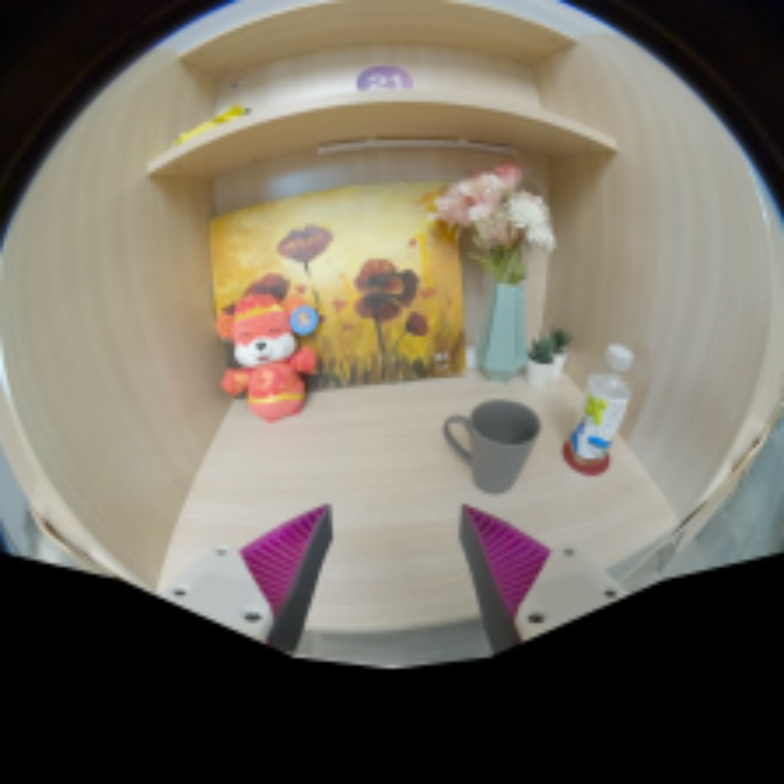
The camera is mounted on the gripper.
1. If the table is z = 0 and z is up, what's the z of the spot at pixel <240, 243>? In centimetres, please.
32.5
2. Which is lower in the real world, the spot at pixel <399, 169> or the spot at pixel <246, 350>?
spot at pixel <246, 350>
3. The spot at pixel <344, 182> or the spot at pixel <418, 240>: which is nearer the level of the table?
spot at pixel <418, 240>
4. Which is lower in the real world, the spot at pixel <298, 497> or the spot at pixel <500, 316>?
spot at pixel <298, 497>
